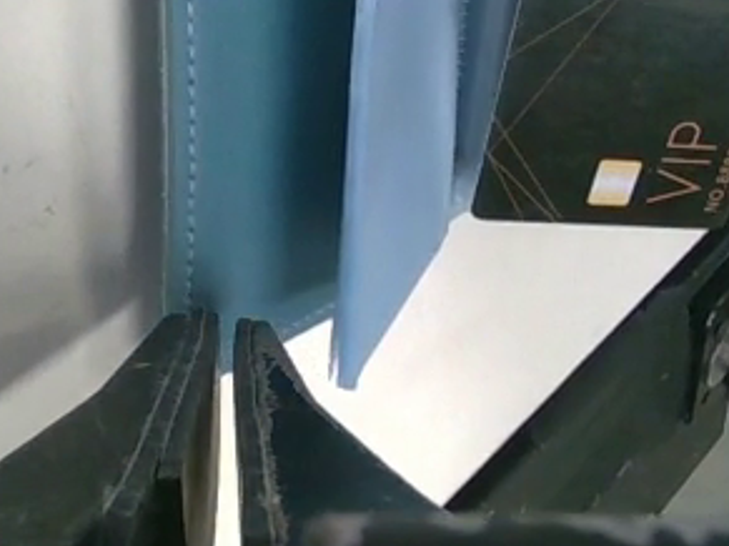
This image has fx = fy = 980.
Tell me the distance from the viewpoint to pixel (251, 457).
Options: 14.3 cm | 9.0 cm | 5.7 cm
9.0 cm
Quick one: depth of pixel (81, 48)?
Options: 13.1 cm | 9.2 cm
13.1 cm
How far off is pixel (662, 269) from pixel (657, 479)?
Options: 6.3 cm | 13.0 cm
13.0 cm
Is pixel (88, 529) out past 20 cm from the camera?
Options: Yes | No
No
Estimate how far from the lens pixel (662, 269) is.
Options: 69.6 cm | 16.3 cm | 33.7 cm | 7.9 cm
33.7 cm
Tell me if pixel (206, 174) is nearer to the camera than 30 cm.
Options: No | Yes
Yes
